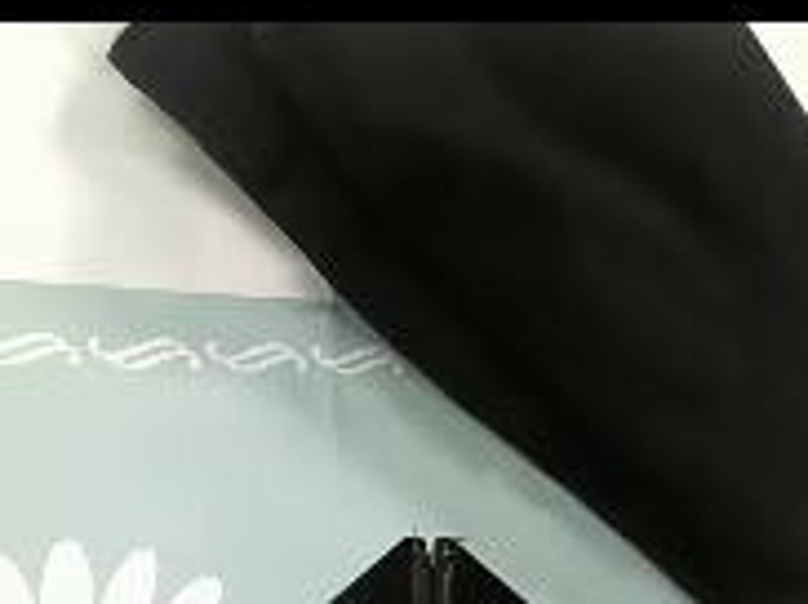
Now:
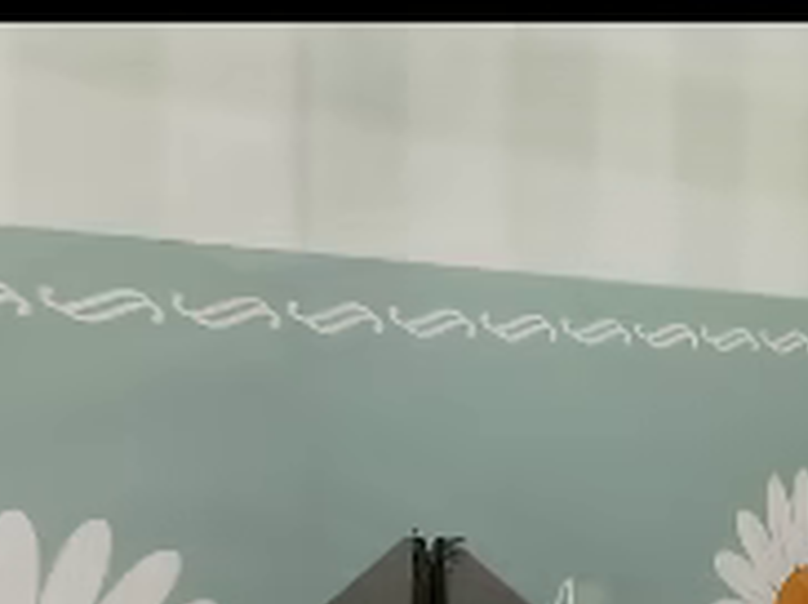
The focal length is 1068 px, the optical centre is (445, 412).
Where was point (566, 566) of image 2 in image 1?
[589, 596]
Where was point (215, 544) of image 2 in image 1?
[252, 572]
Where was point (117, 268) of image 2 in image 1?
[158, 320]
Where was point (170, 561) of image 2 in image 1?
[212, 588]
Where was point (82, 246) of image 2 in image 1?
[126, 301]
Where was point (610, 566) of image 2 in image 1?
[630, 594]
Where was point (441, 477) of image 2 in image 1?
[463, 509]
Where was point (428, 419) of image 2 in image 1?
[448, 455]
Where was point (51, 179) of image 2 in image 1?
[97, 243]
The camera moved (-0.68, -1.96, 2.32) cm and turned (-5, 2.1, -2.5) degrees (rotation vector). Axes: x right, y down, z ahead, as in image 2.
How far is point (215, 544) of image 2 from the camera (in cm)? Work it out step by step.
Same point in image 1: (252, 572)
Lens distortion: small
Corrected for the turn = (252, 572) rotated by (5, -2.1, 2.5) degrees = (208, 469)
Disparity in y = 469 − 544 = -75 px
Pixels from centre = 469 − 412 = 57 px
Depth = (focal length × move down − pixels from centre × move ahead) ÷ disparity = (1068 × (-1.96) − 57 × 2.32) ÷ (-75) = (-2093.28 − 132.24) ÷ (-75) = -2225.52 ÷ (-75) = 29.7 cm
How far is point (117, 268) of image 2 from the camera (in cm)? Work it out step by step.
Same point in image 1: (158, 320)
Lens distortion: small
Corrected for the turn = (158, 320) rotated by (5, -2.1, 2.5) degrees = (118, 210)
Disparity in y = 210 − 268 = -58 px
Pixels from centre = 210 − 412 = -202 px
Depth = (focal length × move down − pixels from centre × move ahead) ÷ disparity = (1068 × (-1.96) − (-202) × 2.32) ÷ (-58) = (-2093.28 − (-468.64)) ÷ (-58) = -1624.64 ÷ (-58) = 28.0 cm
